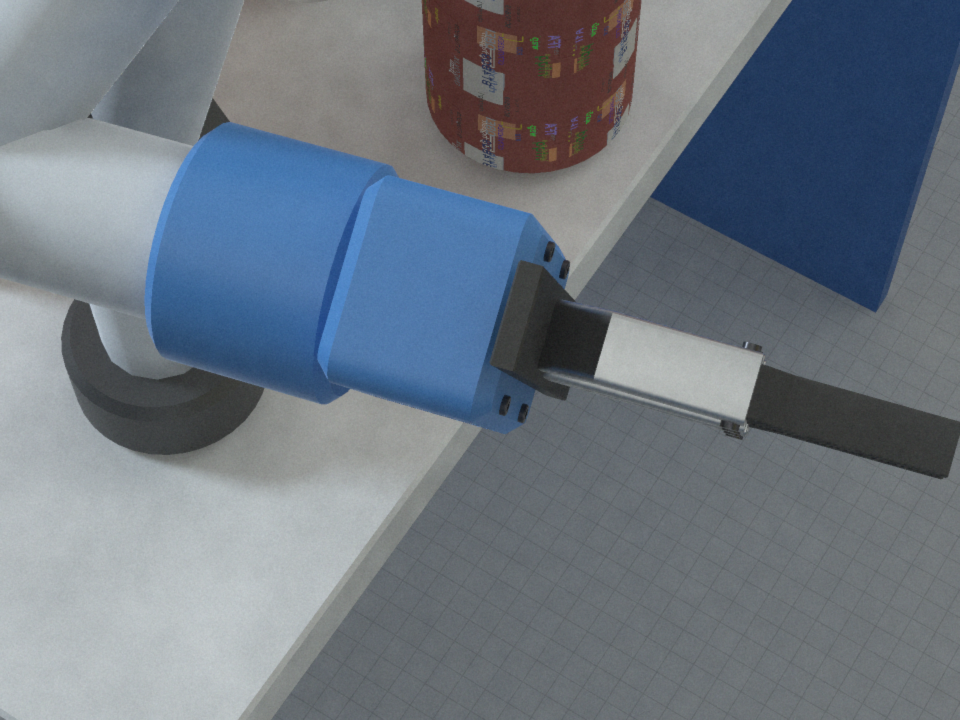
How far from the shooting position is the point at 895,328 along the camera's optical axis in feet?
5.448

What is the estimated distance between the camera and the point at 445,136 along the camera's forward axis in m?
0.863

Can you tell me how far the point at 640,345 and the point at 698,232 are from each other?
1.254m

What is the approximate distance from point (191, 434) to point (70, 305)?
7.0 cm

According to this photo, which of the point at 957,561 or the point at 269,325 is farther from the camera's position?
the point at 957,561

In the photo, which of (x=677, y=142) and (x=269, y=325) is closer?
(x=269, y=325)

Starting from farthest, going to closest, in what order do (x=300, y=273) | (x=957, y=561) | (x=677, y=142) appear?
(x=957, y=561), (x=677, y=142), (x=300, y=273)

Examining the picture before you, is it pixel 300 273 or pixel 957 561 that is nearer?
pixel 300 273

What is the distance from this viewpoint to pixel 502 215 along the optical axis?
0.468m

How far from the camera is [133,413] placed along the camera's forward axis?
770 mm

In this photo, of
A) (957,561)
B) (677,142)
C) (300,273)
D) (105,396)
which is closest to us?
(300,273)

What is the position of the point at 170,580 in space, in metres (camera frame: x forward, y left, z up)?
(0.771, 0.116, -0.082)

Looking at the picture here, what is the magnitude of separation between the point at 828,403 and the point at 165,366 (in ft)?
1.156

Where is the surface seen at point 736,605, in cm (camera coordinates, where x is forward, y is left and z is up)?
(154.2, -19.1, -18.3)

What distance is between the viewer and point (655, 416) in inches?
63.85

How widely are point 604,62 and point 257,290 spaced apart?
1.169 feet

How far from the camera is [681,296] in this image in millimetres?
1677

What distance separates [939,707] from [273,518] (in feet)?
2.786

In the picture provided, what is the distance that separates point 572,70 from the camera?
2.625 ft

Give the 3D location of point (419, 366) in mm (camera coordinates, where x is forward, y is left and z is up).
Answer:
(467, 14, -1)

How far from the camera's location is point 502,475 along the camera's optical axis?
1.597 m

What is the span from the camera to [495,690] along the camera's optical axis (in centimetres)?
150.9

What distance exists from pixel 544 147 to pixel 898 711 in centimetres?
79.3
